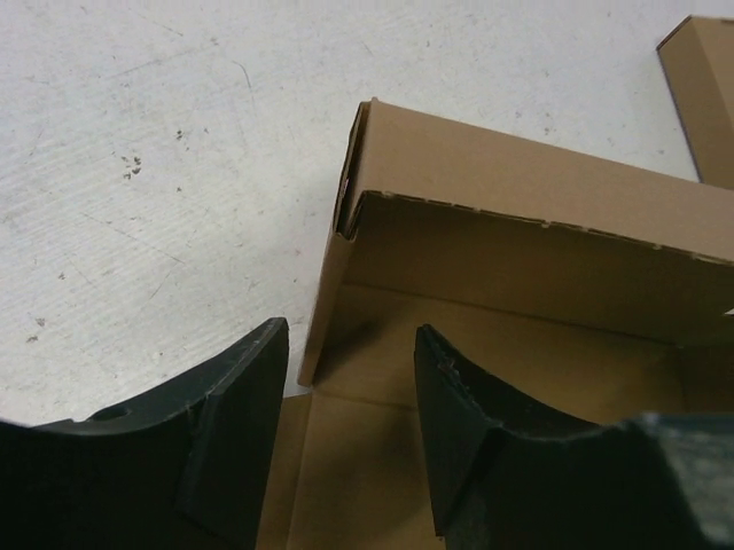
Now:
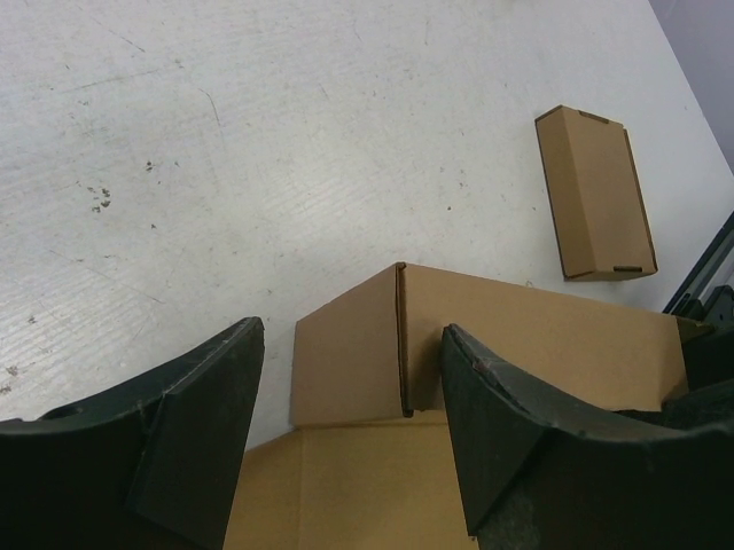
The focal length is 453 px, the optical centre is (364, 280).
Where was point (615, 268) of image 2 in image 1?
out of view
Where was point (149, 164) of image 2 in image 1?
[179, 133]
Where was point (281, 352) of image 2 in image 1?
[308, 317]
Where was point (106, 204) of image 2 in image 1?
[136, 171]
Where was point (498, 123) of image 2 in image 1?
[599, 57]
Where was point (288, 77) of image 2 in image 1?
[326, 39]
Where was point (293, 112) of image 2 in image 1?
[331, 72]
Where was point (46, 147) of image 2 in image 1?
[89, 125]
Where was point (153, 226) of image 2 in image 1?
[178, 189]
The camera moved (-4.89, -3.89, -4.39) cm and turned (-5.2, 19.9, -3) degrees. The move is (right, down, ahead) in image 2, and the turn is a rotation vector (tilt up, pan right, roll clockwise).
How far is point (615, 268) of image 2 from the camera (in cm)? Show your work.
Same point in image 1: out of view, so can't triangulate
Depth by eye ≈ 33.1 cm
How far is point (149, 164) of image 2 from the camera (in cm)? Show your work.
Same point in image 1: (179, 133)
Lens distortion: small
With the camera's turn undone = (179, 133) rotated by (5.2, -19.9, 3) degrees = (-47, 24)
Disparity in x = -47 - 149 = -196 px
Pixels from centre = -47 - 364 = -411 px
Depth = (focal length × move right - pixels from centre × move ahead) / disparity = (453 × (-4.89) - (-411) × (-4.39)) / (-196) = (-2215.17 - 1804.29) / (-196) = -4019.46 / (-196) = 20.5 cm
